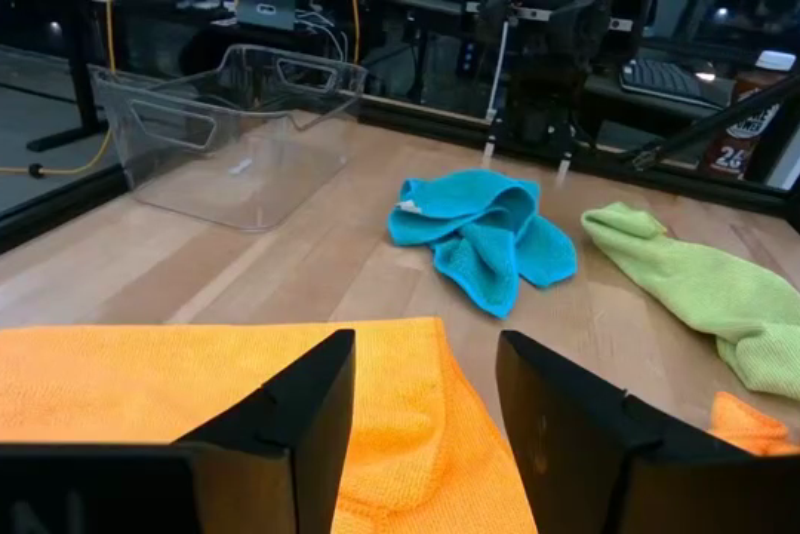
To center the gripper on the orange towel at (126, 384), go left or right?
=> left
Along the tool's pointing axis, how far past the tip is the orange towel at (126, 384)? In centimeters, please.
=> 12.9 centimeters
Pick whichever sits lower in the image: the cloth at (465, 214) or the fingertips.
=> the fingertips
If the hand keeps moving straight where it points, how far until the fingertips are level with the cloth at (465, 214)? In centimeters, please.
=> 34.1 centimeters
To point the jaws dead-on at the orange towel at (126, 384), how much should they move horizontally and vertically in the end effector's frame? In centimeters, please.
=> left by 15.4 centimeters and down by 9.4 centimeters
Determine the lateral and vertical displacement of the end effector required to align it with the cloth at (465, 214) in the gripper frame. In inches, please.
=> right by 2.5 inches and down by 1.9 inches
